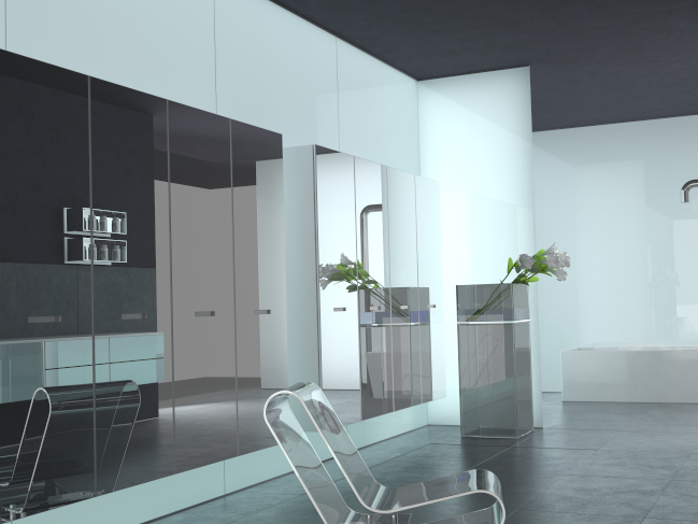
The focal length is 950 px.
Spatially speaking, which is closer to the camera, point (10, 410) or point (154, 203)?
point (10, 410)

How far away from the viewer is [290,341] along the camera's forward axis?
7.43 metres

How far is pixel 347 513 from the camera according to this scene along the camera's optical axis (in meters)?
5.51

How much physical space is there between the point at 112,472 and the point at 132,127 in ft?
6.24

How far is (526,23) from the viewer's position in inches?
334

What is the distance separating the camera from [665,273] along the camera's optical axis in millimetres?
12978

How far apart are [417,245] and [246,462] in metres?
3.08

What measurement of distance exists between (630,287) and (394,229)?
570cm

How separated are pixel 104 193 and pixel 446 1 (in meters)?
3.84

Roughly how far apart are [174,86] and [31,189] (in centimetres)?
199

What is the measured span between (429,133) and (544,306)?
430 centimetres

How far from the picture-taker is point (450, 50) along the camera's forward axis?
9.32 meters

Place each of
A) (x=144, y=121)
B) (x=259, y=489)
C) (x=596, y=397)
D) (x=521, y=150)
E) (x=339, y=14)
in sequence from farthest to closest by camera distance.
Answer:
(x=596, y=397), (x=521, y=150), (x=339, y=14), (x=259, y=489), (x=144, y=121)

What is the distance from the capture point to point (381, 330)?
27.4 ft

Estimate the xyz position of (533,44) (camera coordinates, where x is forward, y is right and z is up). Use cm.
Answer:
(920, 179, 210)

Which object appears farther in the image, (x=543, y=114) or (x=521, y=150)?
(x=543, y=114)

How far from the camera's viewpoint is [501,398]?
917cm

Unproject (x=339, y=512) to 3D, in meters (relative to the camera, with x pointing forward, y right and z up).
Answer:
(5.38, -0.05, -1.42)

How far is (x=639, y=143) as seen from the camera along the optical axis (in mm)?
13175

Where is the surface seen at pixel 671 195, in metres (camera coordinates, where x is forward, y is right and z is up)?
(12.97, 4.41, 0.91)

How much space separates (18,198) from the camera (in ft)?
15.0

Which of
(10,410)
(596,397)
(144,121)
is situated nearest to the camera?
(10,410)

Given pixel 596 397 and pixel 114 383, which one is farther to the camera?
pixel 596 397
